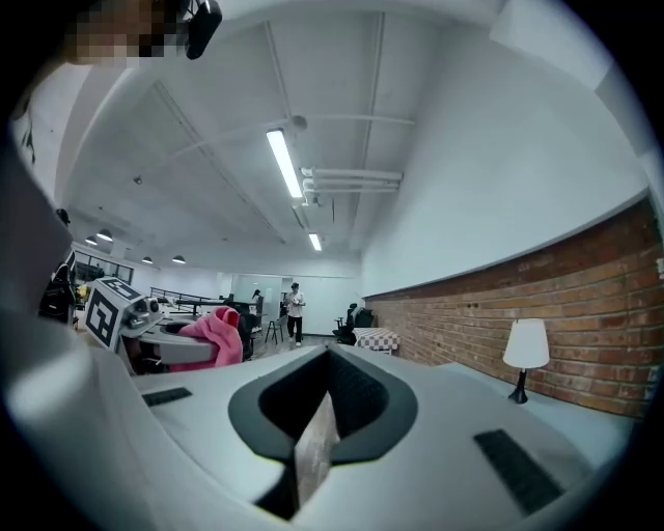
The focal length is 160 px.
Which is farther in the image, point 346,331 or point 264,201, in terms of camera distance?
point 346,331

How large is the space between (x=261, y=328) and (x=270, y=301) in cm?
99.2

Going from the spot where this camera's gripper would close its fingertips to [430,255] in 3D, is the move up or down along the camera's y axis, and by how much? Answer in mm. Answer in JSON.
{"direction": "up", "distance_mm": 120}

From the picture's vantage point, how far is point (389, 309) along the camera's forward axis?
8.617 ft

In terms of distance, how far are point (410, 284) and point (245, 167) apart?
298.7cm

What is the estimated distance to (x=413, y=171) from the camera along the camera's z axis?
4.638 ft

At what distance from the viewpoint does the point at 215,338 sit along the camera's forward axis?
0.158 metres

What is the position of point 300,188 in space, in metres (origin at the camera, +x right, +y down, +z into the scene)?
(-0.450, -1.094, 2.119)

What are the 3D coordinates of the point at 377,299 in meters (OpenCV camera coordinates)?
(1.068, 0.838, 3.509)

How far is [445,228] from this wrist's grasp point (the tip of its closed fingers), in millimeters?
1276

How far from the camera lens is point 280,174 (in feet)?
7.869

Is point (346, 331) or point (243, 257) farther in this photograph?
point (243, 257)

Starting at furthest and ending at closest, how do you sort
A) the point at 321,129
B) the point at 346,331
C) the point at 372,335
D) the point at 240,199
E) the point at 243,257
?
the point at 243,257 > the point at 346,331 > the point at 240,199 > the point at 372,335 > the point at 321,129

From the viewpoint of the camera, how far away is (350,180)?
6.079 ft

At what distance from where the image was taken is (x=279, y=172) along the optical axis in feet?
7.685

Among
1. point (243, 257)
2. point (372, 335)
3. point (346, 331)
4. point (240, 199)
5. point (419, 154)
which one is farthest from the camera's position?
point (243, 257)

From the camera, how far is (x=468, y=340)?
32.45 inches

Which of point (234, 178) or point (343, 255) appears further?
point (343, 255)

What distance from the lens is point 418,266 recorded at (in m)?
1.427

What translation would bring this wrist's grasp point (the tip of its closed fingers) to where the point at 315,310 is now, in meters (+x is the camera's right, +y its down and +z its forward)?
(-0.509, 1.532, 4.973)

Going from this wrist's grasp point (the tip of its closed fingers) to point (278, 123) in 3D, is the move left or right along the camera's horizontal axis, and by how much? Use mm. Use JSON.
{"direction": "left", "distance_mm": 560}

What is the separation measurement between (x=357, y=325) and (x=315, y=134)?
147.19 inches

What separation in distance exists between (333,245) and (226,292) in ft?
14.186

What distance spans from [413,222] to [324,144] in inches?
59.88

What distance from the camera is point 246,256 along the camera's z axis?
537.6cm

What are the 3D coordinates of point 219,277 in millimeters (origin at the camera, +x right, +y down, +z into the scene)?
(-4277, 540, 5217)

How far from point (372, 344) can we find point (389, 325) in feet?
2.294
